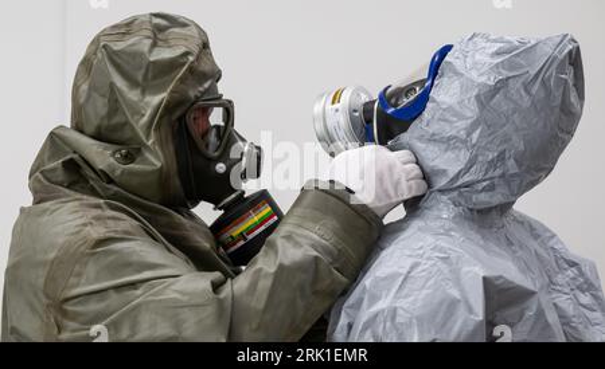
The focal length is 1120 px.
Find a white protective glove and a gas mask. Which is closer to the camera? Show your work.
White protective glove: at (379, 176), depth ≈ 156.4 cm
Gas mask: at (225, 177), depth ≈ 179.7 cm
Depths: 156.4 < 179.7
Closer: white protective glove
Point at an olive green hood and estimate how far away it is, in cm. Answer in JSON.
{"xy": [139, 101], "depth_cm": 168.7}
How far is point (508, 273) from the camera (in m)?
1.503
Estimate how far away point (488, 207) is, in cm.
158.8
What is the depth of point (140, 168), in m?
1.670
